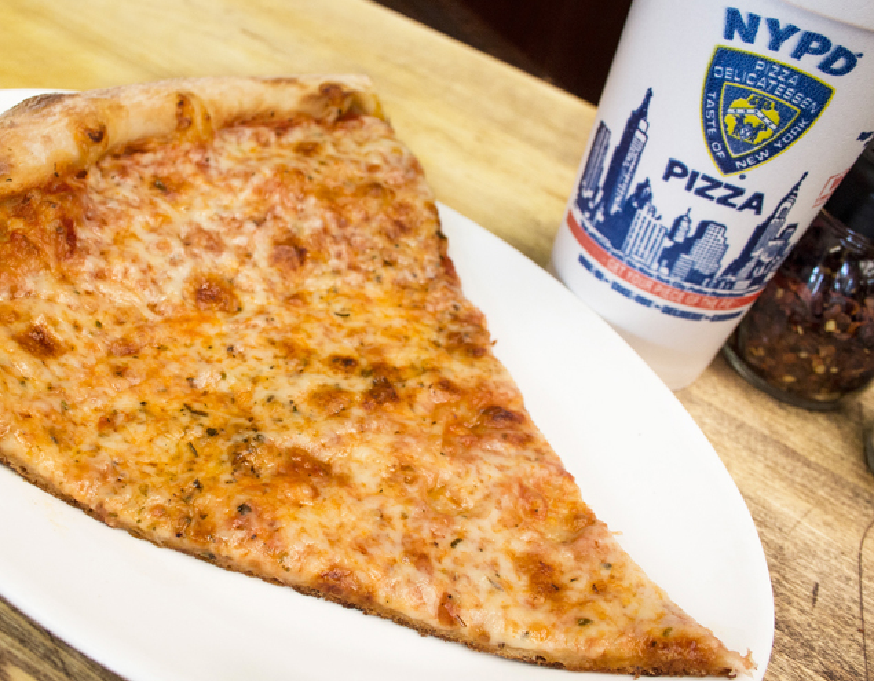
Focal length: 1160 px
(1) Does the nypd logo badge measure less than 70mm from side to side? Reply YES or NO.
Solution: YES
